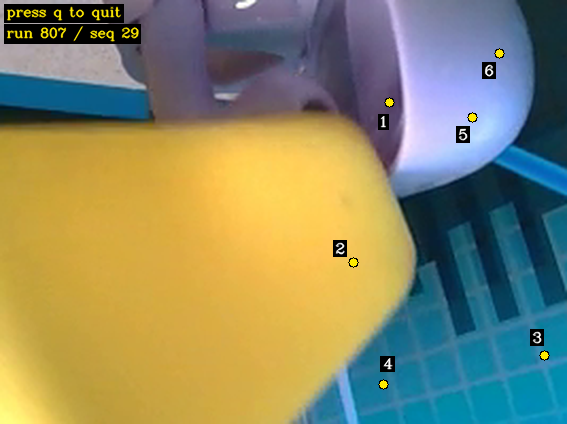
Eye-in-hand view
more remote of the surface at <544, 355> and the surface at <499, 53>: the surface at <544, 355>
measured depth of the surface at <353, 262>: 6.3 cm
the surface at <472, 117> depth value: 6.8 cm
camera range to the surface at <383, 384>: 74.3 cm
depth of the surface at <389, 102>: 6.8 cm
